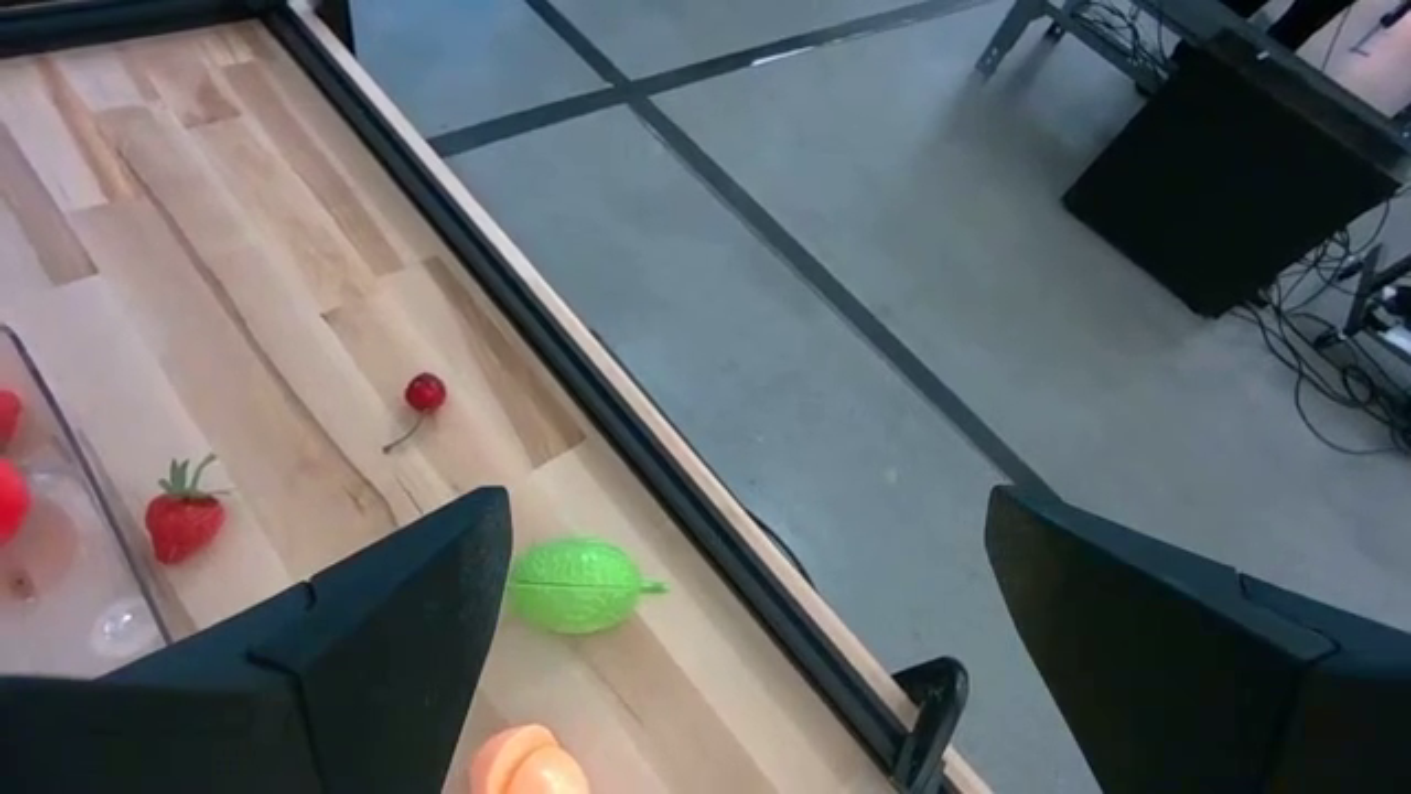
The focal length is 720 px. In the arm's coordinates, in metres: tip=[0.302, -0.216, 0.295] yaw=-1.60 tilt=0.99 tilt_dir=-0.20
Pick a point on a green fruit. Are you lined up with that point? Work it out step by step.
Green fruit: pixel (576, 585)
Where the gripper would land if lowered vertically: (571, 767)
Offset right in the picture ≈ -0.007 m
Offset up in the picture ≈ 0.081 m
Picture right, in the arm's axes = (cos(yaw), sin(yaw)) = (cos(-1.60), sin(-1.60)) = (-0.029, -1.000)
Picture up, in the arm's axes = (-sin(yaw), cos(yaw)) = (1.000, -0.029)
Move = offset right * picture right + offset up * picture up = -0.007 * (-0.029, -1.000) + 0.081 * (1.000, -0.029) = (0.081, 0.005) m
Target = tip + move = (0.302, -0.216) + (0.081, 0.005) = (0.383, -0.211) m
Length of the move = sqrt(0.081^2 + 0.005^2) = 0.081 m
Lined up (within 0.02 m)? 0.081 >= 0.02, so no
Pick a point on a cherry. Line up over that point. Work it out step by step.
Cherry: pixel (424, 395)
Where the gripper would land if lowered vertically: (571, 767)
Offset right in the picture ≈ -0.105 m
Offset up in the picture ≈ 0.193 m
Picture right, in the arm's axes = (cos(yaw), sin(yaw)) = (cos(-1.60), sin(-1.60)) = (-0.029, -1.000)
Picture up, in the arm's axes = (-sin(yaw), cos(yaw)) = (1.000, -0.029)
Move = offset right * picture right + offset up * picture up = -0.105 * (-0.029, -1.000) + 0.193 * (1.000, -0.029) = (0.196, 0.099) m
Target = tip + move = (0.302, -0.216) + (0.196, 0.099) = (0.498, -0.117) m
Length of the move = sqrt(0.196^2 + 0.099^2) = 0.220 m
Lined up before the move (within 0.02 m)? 0.220 >= 0.02, so no
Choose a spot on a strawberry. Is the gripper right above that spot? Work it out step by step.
Strawberry: pixel (184, 510)
Where the gripper would land if lowered vertically: (571, 767)
Offset right in the picture ≈ -0.197 m
Offset up in the picture ≈ 0.102 m
Picture right, in the arm's axes = (cos(yaw), sin(yaw)) = (cos(-1.60), sin(-1.60)) = (-0.029, -1.000)
Picture up, in the arm's axes = (-sin(yaw), cos(yaw)) = (1.000, -0.029)
Move = offset right * picture right + offset up * picture up = -0.197 * (-0.029, -1.000) + 0.102 * (1.000, -0.029) = (0.108, 0.194) m
Target = tip + move = (0.302, -0.216) + (0.108, 0.194) = (0.410, -0.022) m
Length of the move = sqrt(0.108^2 + 0.194^2) = 0.222 m
Lined up (within 0.02 m)? 0.222 >= 0.02, so no
